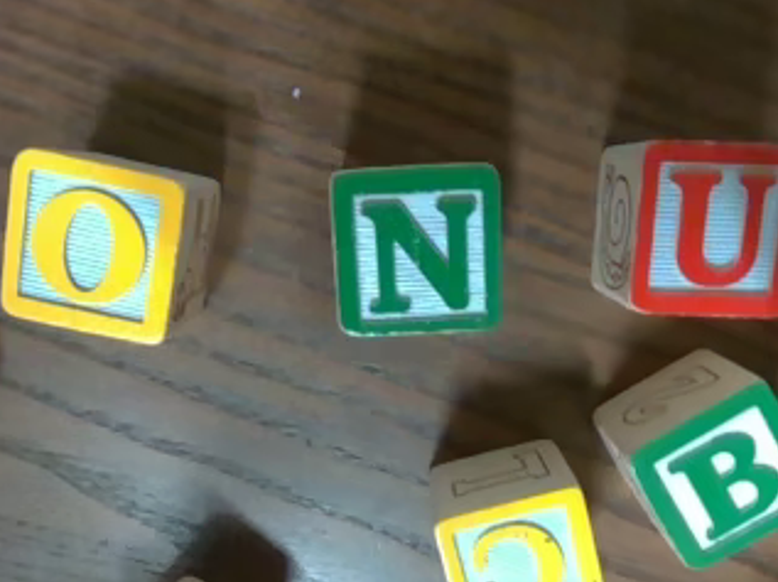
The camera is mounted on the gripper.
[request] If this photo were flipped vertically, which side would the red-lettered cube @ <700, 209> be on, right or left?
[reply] right
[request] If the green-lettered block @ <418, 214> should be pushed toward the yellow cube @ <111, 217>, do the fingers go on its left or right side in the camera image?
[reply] right
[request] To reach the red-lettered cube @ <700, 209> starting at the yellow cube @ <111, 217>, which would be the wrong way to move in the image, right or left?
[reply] left
